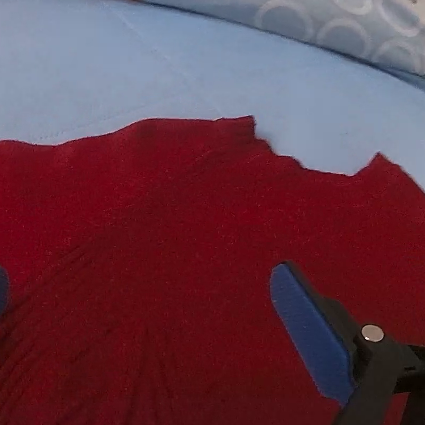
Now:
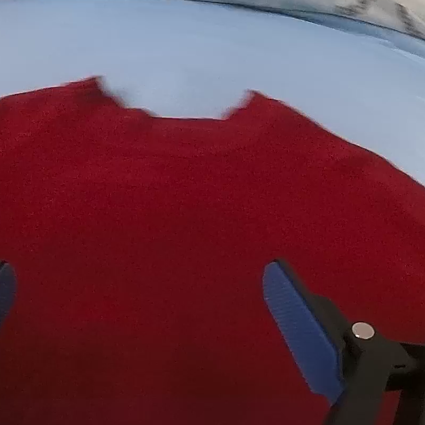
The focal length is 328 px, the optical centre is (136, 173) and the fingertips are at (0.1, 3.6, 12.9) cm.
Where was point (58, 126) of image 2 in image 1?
[211, 161]
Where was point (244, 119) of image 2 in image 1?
[374, 182]
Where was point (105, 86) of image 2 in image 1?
[256, 128]
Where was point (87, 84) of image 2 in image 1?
[241, 123]
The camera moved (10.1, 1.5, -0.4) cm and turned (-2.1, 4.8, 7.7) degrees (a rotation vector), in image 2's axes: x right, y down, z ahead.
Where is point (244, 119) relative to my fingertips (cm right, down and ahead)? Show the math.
Same point in image 1: (374, 182)
Lens distortion: too large to triangulate
Estimated depth ≈ 26.1 cm
Right of the camera ≈ 9.0 cm
Down from the camera ≈ -4.5 cm
Offset = (right, down, depth) − fingertips = (9.0, -4.5, 26.1) − (0.1, 3.6, 12.9) = (8.9, -8.1, 13.2) cm
Between the fingers? no
